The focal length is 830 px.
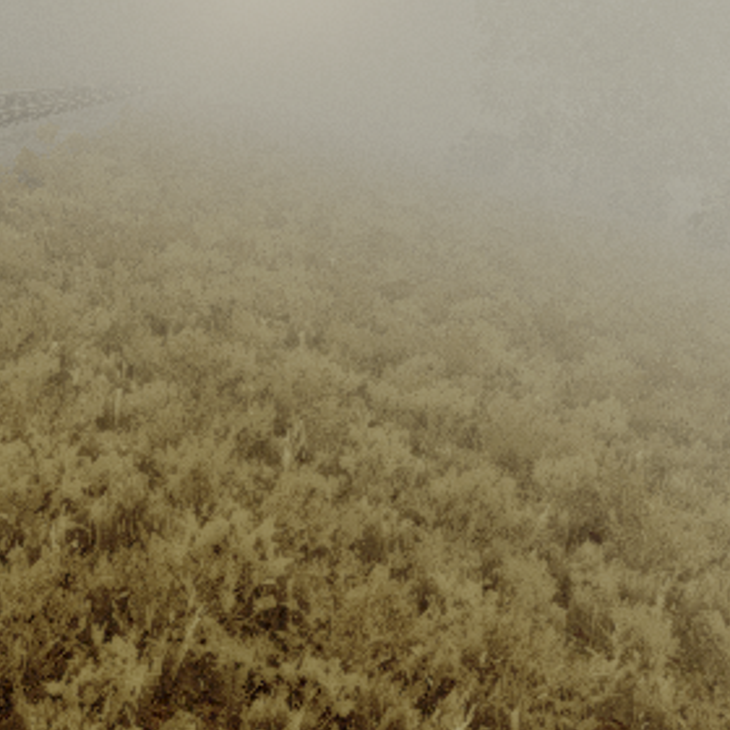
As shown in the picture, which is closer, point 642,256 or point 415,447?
point 415,447

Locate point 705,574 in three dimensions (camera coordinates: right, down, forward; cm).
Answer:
(243, 148, 632)

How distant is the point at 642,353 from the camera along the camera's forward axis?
1266cm

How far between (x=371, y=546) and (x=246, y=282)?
5077 mm

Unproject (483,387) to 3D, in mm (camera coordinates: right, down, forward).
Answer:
(1341, 225, 9777)

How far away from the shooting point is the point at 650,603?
598 cm

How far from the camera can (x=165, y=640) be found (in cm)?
422

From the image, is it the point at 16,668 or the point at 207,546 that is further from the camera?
the point at 207,546

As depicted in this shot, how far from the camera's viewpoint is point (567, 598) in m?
6.10

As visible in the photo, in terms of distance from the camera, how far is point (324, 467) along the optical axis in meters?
6.88

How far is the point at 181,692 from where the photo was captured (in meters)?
4.12

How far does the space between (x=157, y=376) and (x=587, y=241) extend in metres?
19.5

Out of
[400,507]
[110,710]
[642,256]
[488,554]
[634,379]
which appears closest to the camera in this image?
[110,710]

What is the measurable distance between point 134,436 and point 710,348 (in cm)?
1033

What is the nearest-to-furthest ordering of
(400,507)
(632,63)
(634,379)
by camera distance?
(400,507), (634,379), (632,63)

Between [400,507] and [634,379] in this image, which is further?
[634,379]

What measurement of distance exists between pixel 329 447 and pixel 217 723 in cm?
323

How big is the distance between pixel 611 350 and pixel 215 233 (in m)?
6.17

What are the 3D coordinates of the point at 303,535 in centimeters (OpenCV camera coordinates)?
(-39, 103, 521)

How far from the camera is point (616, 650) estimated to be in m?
5.13

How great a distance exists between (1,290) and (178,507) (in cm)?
488

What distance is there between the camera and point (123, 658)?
3820mm
